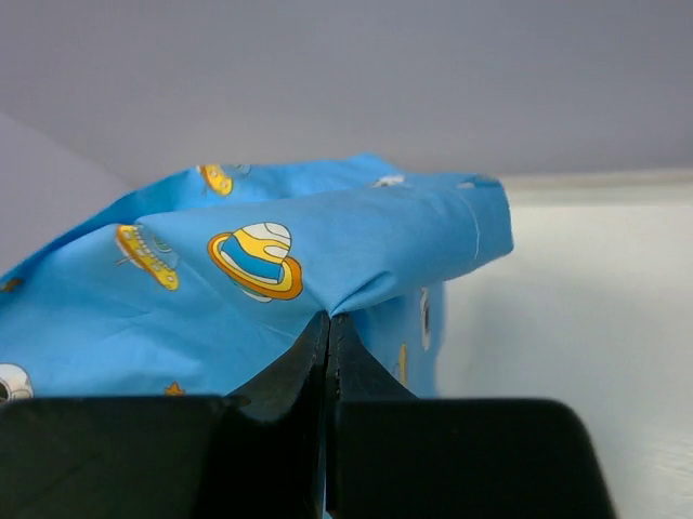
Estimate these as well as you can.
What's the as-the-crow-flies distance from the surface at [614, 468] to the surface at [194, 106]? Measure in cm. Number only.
57.4
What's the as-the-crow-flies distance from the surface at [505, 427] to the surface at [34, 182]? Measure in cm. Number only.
87.4
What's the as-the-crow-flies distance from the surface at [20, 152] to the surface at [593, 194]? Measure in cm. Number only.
83.1
